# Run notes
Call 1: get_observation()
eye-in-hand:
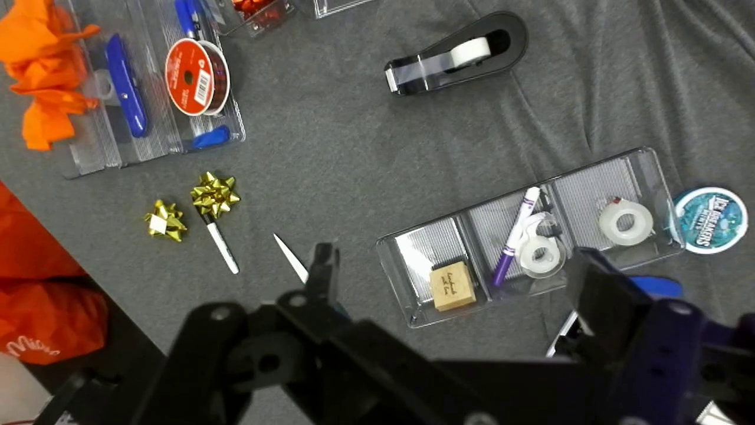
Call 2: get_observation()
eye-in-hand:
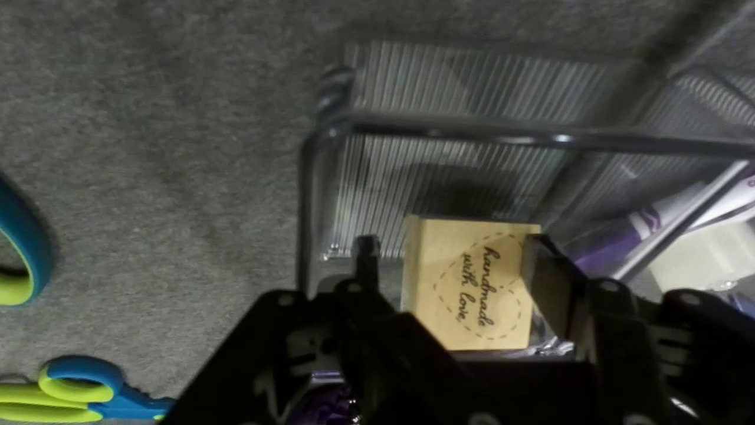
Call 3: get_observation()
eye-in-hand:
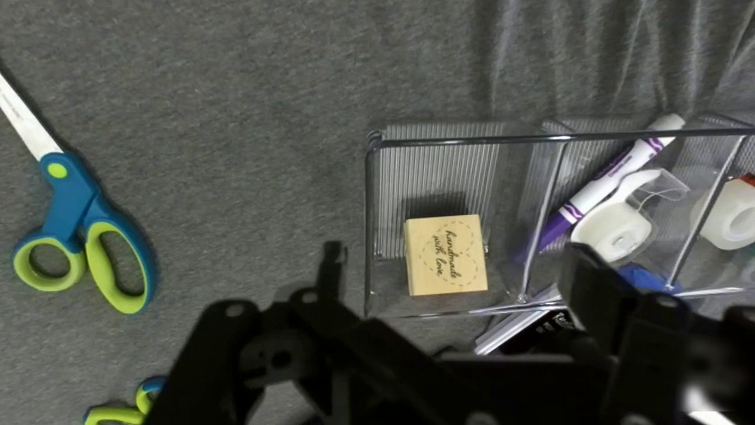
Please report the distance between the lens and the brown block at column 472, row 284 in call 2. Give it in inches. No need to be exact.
The depth is 6 in.
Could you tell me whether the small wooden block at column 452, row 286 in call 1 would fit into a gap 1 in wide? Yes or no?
No.
